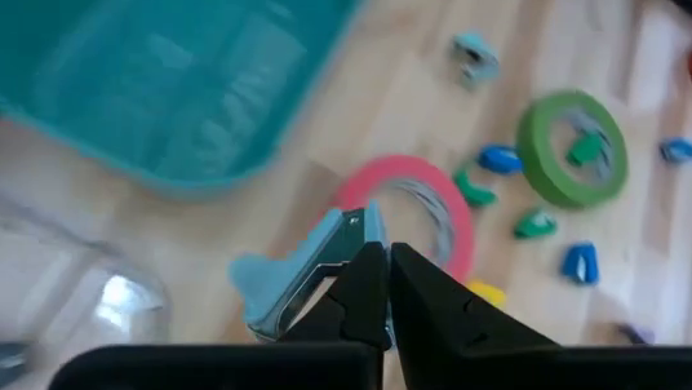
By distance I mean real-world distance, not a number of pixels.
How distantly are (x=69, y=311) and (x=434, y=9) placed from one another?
0.40 meters

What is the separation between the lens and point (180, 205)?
0.29m

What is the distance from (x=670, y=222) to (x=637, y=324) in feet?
0.43

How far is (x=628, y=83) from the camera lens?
487 mm

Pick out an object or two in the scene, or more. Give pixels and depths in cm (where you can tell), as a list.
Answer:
- clear tray (52, 300)
- light-blue staple remover (304, 278): 12.5 cm

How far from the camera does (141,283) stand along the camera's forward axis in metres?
0.27

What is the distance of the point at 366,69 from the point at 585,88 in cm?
26.6

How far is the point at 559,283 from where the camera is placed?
384mm

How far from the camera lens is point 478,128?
39.7 cm

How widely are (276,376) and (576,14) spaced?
0.58 meters

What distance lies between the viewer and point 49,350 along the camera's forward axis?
0.814 feet

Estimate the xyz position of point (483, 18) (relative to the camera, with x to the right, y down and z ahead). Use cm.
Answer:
(14.5, -18.6, 43.5)

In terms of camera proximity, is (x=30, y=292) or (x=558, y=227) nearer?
(x=30, y=292)

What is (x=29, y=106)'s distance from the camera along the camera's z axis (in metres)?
0.27

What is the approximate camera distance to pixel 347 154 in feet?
1.13

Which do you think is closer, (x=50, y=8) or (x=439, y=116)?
(x=50, y=8)

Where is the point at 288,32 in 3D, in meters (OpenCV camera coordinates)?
(-0.049, -0.138, 0.352)

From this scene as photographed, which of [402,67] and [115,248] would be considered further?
[402,67]
